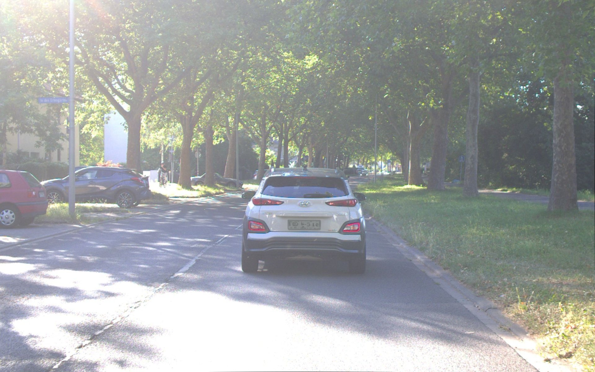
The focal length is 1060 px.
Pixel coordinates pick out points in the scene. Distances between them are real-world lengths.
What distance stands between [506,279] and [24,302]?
19.8ft

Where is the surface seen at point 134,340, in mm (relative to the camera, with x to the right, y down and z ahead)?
(-1432, 1396, 9454)

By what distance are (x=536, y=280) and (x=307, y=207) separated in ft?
10.6

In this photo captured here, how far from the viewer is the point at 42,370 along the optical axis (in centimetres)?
803

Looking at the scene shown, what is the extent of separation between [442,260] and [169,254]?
4984 mm

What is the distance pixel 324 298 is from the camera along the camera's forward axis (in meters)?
12.7

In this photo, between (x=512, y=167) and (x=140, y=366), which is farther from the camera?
(x=512, y=167)

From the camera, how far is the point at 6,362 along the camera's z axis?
27.9ft

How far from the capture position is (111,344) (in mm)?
9420

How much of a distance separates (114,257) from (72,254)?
1.08m

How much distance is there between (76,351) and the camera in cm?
904

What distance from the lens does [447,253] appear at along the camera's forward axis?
18.3 meters

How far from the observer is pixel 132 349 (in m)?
9.07

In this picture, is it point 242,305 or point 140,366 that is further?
point 242,305

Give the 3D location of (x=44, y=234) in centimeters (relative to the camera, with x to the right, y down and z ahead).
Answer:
(-554, 115, 2348)

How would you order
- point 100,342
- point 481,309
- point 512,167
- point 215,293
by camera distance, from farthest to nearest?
point 512,167 > point 215,293 > point 481,309 > point 100,342

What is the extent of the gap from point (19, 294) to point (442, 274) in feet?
21.2

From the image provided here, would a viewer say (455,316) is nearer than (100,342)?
No

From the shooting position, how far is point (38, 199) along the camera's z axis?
2558cm

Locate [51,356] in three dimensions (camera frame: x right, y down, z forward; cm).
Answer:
(-200, 141, 868)

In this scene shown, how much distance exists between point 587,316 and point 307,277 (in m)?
5.77

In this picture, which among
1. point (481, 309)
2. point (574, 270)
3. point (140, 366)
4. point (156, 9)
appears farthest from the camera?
point (156, 9)

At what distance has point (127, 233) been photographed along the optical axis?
81.9 feet
